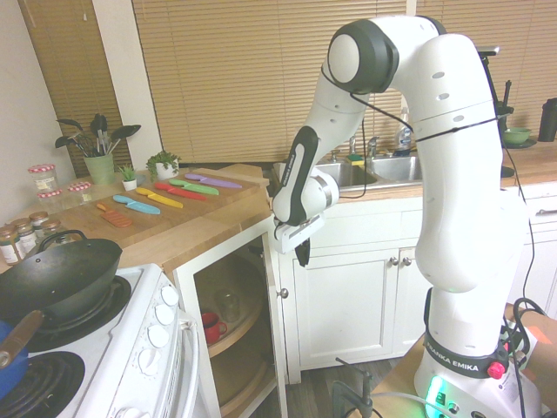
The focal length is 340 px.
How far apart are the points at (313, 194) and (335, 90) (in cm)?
26.0
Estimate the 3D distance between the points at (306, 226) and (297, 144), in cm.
33.9
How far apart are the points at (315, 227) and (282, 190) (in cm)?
27.6
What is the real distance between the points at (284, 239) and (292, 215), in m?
0.165
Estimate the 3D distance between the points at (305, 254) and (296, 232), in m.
0.107
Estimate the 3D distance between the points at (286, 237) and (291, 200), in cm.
19.5
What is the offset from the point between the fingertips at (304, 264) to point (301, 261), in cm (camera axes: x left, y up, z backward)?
0.9, 1.1, 1.6
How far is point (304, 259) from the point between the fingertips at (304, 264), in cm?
3.3
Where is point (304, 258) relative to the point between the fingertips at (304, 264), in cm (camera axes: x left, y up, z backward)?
0.2, 2.3, 2.7
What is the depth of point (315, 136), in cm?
70.0
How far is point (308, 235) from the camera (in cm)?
102.3
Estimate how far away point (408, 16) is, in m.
0.543
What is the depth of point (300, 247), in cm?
102.3
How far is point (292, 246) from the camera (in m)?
0.982
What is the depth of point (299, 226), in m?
0.988
